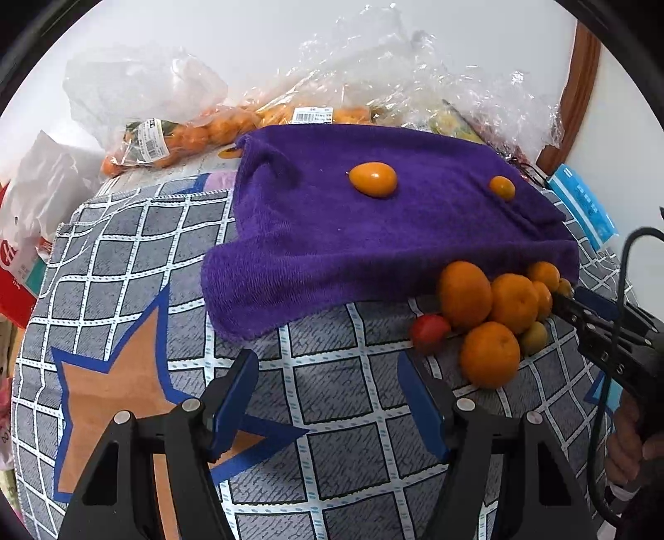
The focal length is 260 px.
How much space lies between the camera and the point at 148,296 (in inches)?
5.76

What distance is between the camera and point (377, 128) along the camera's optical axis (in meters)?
0.26

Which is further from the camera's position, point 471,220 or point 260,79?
point 260,79

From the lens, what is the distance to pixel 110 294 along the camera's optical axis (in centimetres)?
14.4

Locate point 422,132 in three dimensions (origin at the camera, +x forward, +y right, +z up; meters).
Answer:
(0.270, 0.121, 0.202)

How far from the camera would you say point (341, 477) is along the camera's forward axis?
0.10 metres

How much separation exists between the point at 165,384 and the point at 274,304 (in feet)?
0.26

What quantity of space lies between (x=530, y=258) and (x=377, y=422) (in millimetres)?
184

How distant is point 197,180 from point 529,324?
31.3 centimetres

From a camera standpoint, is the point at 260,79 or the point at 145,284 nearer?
the point at 145,284

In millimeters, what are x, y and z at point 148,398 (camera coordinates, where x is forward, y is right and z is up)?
(107, -101, -61)

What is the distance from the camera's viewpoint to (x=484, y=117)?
28.0 cm

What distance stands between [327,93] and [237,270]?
0.31 meters

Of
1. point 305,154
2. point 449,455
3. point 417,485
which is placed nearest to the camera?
point 449,455

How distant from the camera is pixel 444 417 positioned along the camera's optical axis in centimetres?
6.5

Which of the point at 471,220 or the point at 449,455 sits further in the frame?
the point at 471,220

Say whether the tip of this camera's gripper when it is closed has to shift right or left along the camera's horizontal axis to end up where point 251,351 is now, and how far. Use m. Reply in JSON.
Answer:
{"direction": "left", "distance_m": 0.033}

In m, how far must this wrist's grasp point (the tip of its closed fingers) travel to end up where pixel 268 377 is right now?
0.03

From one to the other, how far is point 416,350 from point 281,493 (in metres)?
0.11

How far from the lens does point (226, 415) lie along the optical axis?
0.236 feet

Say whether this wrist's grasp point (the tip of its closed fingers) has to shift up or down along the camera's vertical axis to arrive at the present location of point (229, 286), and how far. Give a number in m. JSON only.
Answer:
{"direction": "up", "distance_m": 0.036}

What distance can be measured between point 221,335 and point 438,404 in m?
0.11

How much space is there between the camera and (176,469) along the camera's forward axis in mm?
44

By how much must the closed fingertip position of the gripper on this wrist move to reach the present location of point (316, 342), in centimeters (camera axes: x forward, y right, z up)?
(0.9, -0.7, 0.5)

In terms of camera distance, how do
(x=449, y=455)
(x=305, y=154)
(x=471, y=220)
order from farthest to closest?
1. (x=305, y=154)
2. (x=471, y=220)
3. (x=449, y=455)

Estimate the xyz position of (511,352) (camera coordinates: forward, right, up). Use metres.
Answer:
(0.116, 0.105, -0.036)

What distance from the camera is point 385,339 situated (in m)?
0.14
